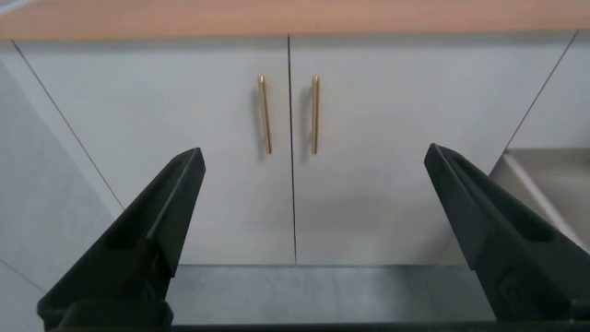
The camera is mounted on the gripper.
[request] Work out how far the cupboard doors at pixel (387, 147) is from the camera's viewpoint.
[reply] about 52.3 cm
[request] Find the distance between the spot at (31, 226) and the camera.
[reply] about 47.6 cm
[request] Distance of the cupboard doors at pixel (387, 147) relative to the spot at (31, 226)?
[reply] about 60.4 cm
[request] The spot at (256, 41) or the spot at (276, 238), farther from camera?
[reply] the spot at (276, 238)
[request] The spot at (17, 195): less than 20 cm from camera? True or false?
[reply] false
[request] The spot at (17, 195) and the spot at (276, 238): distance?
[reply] about 47.8 cm
